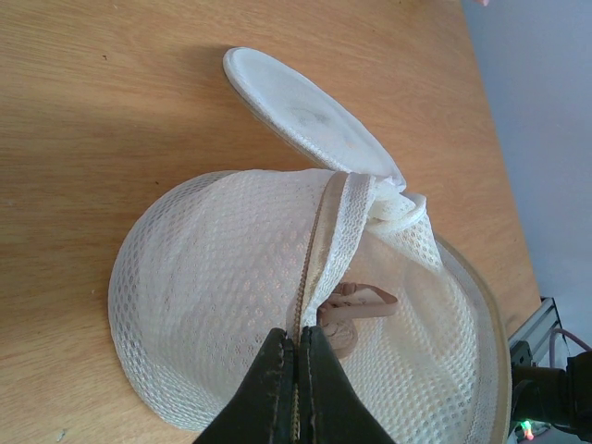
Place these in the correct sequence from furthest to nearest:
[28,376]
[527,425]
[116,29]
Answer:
[527,425] → [116,29] → [28,376]

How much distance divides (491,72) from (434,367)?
0.704 m

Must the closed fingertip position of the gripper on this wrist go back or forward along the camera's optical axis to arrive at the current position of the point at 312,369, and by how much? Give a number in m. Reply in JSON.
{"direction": "back", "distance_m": 0.025}

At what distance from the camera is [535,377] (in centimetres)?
42.8

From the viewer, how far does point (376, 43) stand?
44.5 centimetres

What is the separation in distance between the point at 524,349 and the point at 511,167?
340 millimetres

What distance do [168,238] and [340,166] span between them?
0.136 m

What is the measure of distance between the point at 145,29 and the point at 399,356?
0.255m

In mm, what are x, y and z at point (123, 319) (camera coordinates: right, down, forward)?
(-86, 51, 183)

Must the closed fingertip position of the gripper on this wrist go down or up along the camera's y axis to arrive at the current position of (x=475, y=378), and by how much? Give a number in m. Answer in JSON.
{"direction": "down", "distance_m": 0.041}

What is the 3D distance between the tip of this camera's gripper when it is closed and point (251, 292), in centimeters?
5.2

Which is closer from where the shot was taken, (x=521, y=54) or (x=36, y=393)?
(x=36, y=393)

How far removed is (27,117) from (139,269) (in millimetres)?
97

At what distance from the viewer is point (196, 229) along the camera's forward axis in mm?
180

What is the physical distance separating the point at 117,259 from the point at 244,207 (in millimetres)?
80

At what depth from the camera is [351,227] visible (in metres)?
0.121

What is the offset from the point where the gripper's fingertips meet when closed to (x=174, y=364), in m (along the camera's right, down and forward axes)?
(-0.056, 0.035, 0.074)

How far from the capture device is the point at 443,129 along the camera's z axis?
52.7 centimetres

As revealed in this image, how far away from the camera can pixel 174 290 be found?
0.170 metres

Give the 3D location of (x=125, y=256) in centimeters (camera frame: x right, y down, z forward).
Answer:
(-9.0, 2.0, 19.3)

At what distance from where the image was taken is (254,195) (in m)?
0.178

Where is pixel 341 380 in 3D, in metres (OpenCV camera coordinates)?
(0.009, 0.030, 0.066)

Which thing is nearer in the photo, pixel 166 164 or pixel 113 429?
pixel 113 429

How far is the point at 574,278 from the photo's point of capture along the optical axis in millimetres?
639

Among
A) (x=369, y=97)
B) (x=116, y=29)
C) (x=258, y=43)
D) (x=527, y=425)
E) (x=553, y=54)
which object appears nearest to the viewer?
(x=116, y=29)

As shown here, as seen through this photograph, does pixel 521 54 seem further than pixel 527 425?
Yes

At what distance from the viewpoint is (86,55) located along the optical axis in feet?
0.689
